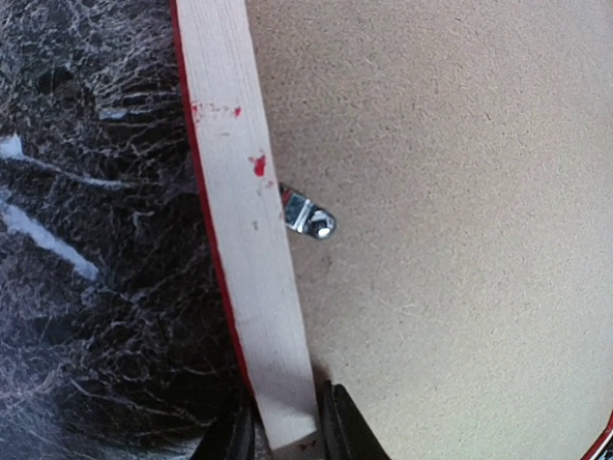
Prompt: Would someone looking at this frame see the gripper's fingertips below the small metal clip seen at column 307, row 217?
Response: yes

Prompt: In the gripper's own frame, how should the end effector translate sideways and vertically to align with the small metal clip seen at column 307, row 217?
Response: right 0.5 centimeters, up 4.8 centimeters

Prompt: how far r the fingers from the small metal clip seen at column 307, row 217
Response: 5.3 centimeters

